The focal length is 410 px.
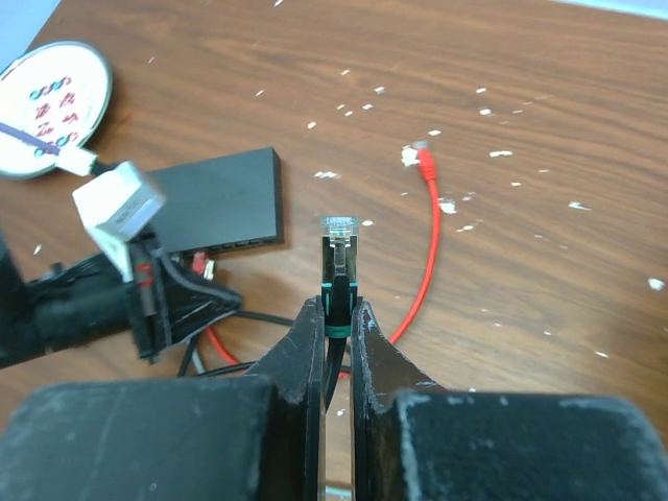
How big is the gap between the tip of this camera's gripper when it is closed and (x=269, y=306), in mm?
266

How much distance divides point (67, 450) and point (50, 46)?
27.94 inches

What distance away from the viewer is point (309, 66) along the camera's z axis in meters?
0.477

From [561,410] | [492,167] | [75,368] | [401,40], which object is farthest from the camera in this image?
[401,40]

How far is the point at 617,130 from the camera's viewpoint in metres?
0.385

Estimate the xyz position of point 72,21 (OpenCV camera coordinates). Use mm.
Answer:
(-389, -339, 585)

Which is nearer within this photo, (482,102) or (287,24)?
(482,102)

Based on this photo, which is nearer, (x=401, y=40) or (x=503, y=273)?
(x=503, y=273)

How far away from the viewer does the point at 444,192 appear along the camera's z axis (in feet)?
1.318

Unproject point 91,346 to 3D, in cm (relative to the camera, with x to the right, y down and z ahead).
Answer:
(-26.7, 9.5, 43.2)

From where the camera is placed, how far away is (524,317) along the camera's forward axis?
35.5 centimetres

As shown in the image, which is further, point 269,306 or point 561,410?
point 269,306

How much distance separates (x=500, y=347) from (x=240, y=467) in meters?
0.356

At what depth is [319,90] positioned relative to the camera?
46.5 centimetres

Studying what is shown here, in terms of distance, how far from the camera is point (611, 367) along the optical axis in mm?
331

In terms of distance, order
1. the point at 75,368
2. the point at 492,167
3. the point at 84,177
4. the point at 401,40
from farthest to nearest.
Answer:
the point at 84,177
the point at 401,40
the point at 75,368
the point at 492,167

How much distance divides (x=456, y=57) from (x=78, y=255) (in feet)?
1.569

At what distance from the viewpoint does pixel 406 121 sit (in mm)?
432

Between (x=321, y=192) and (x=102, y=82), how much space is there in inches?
13.15

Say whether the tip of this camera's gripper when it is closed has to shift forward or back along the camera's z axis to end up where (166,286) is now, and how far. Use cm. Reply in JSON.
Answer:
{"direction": "forward", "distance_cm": 17.8}

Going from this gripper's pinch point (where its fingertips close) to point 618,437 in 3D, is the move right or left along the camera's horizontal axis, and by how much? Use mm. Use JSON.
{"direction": "right", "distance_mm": 23}

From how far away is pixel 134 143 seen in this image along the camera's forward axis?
49.7 centimetres

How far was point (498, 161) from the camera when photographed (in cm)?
39.9

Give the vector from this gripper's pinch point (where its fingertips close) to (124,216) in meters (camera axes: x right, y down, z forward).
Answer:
(-0.143, -0.045, 0.121)

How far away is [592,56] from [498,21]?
0.343 ft

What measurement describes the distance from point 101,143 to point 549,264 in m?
0.527

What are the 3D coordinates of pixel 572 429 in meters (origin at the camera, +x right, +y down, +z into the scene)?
(0.018, 0.014, 0.032)
